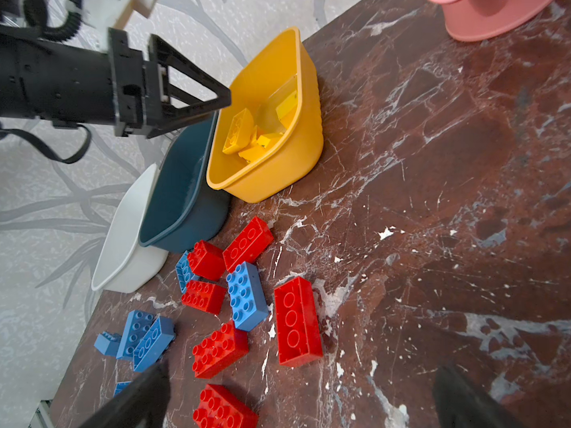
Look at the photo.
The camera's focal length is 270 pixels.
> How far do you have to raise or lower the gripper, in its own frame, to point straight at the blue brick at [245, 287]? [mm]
Down by 99 mm
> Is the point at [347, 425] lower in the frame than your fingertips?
Yes
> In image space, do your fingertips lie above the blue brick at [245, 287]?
No
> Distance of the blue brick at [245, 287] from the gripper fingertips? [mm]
Approx. 199 mm
